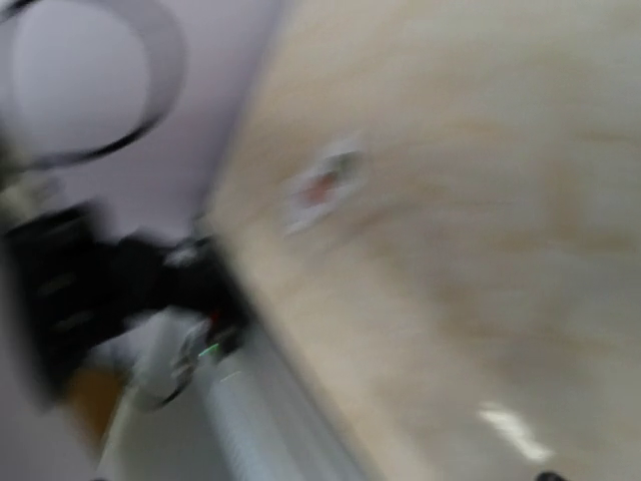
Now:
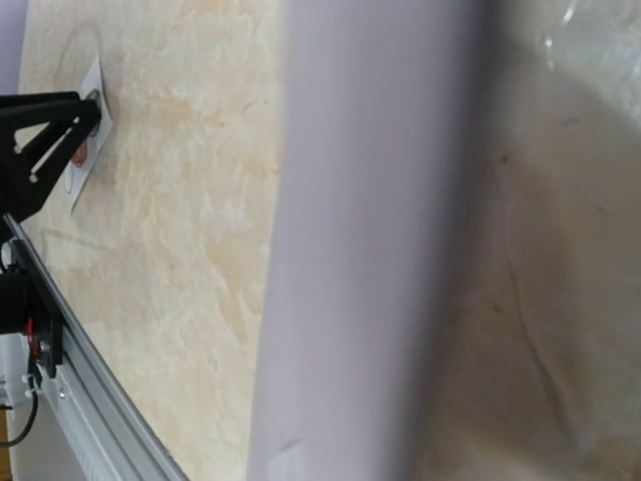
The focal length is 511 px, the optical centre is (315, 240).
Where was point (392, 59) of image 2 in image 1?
[621, 202]
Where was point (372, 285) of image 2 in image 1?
[576, 328]
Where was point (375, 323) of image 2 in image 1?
[572, 351]
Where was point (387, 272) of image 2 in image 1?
[588, 322]
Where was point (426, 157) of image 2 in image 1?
[629, 261]
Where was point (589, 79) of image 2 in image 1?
out of view
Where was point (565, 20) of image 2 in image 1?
out of view
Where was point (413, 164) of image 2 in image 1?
[620, 264]
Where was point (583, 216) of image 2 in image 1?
out of view
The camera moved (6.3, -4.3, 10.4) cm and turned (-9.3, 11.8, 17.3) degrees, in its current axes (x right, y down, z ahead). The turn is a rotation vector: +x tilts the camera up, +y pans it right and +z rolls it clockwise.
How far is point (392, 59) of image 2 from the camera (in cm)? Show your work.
Match in image 1: (621, 202)
Lens distortion: too large to triangulate
Estimated depth: about 14.3 cm
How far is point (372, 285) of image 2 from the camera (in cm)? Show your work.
Match in image 1: (576, 328)
Lens distortion: too large to triangulate
Estimated depth: about 15.3 cm
